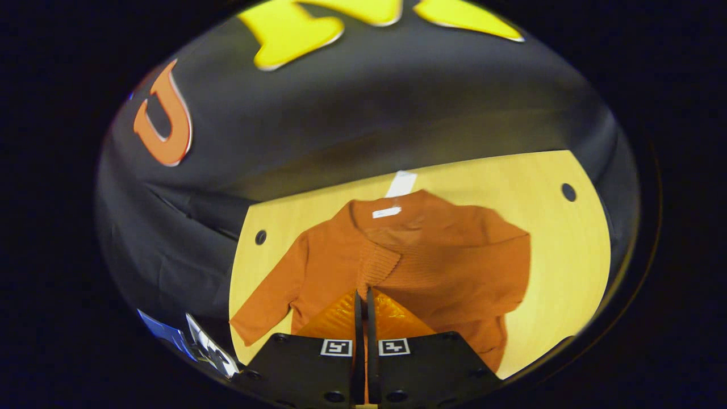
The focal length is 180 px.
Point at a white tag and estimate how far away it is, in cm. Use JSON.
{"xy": [387, 212], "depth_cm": 38.4}
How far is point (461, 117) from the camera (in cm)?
23.9
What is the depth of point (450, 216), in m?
0.313
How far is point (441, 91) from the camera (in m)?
0.188
